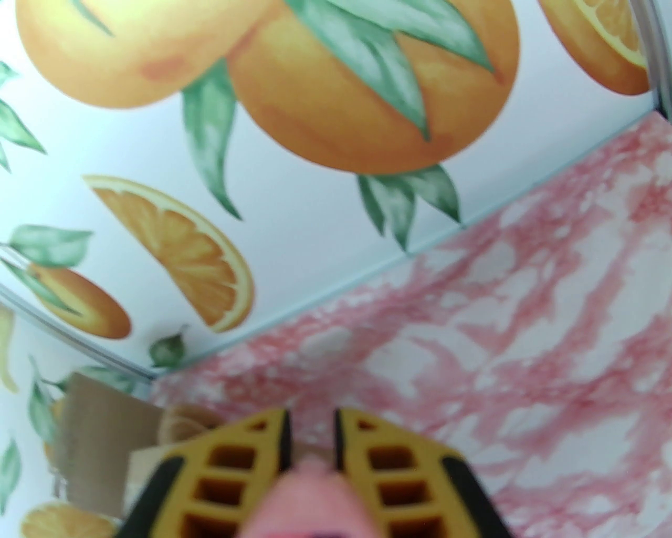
- How much more distant from the viewpoint is point (136, 390) than point (552, 287)? Give it in centimeters.
- around 53.5 cm
- What's the camera depth reading for point (478, 411)? Give it in centimeters.
- around 25.4 cm
- Please tell me the depth of point (194, 330) as seen from the camera. Give it in centimeters.
- around 62.0 cm
- What's the camera depth reading for point (568, 34)? Give it in centimeters.
- around 20.5 cm
- which of point (438, 254) and point (468, 19) does the camera see from farther away
- point (438, 254)
